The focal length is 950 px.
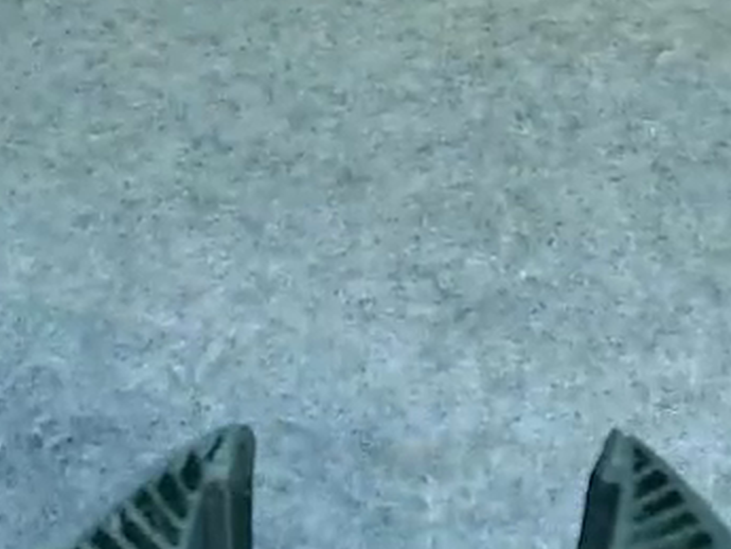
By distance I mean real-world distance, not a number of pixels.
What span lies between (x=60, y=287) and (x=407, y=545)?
116 mm

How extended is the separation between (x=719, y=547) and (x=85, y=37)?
26.6cm

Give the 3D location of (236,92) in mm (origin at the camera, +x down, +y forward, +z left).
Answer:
(-56, 290, 39)

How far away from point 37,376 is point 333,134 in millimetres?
106

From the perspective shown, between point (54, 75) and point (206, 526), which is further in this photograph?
point (54, 75)

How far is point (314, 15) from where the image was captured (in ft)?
1.00

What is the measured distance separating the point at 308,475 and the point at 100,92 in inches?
5.74

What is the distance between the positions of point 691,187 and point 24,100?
20.0 centimetres

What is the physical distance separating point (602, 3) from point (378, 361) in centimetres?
14.3

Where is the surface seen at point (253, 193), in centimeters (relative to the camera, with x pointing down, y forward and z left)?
(-2.3, 26.6, 3.2)

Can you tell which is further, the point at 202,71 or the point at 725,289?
the point at 202,71

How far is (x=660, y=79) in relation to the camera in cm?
28.0

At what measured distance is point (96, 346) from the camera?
0.792 feet

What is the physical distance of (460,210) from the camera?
25.8cm

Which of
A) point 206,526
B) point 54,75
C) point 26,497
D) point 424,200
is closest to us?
point 206,526

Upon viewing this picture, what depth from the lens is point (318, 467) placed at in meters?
0.22

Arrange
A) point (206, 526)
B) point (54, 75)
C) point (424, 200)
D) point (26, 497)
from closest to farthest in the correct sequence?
point (206, 526)
point (26, 497)
point (424, 200)
point (54, 75)

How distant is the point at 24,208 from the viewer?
270 mm

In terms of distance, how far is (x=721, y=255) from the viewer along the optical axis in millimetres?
245

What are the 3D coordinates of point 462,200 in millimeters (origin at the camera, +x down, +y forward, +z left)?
(-20, 260, -26)

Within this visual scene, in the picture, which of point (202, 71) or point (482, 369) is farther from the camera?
point (202, 71)

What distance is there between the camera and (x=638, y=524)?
10.9 cm

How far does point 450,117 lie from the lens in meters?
0.28
